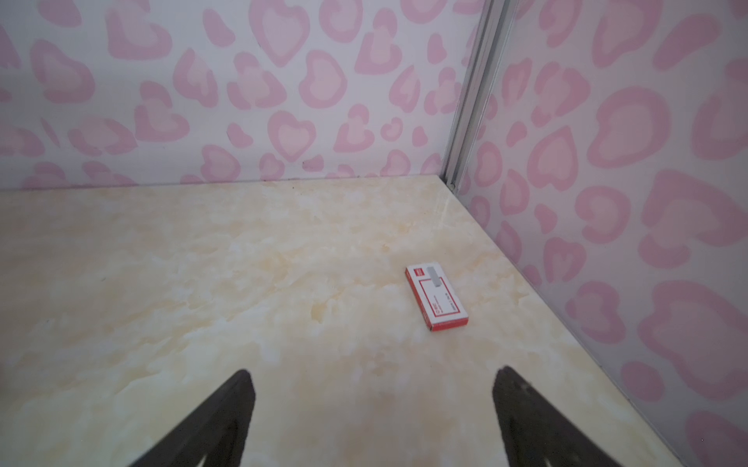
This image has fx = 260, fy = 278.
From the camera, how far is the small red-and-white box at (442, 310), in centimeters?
25
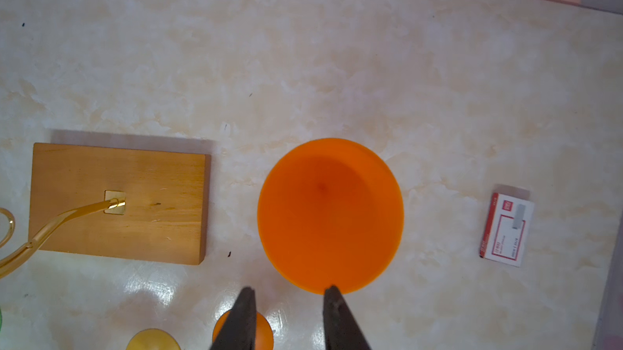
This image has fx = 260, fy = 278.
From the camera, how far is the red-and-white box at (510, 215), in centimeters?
29
